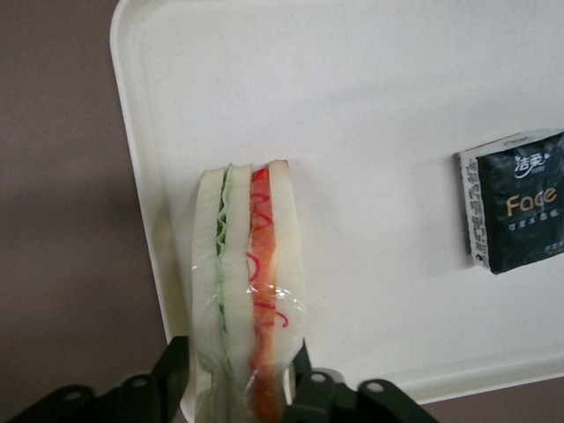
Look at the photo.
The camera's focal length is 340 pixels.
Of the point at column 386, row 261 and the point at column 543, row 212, the point at column 543, row 212 is higher.
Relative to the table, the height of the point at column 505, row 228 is 31 mm.
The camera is 197 mm above the table.
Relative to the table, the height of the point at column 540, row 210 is 30 mm.
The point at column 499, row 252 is 28 mm above the table.
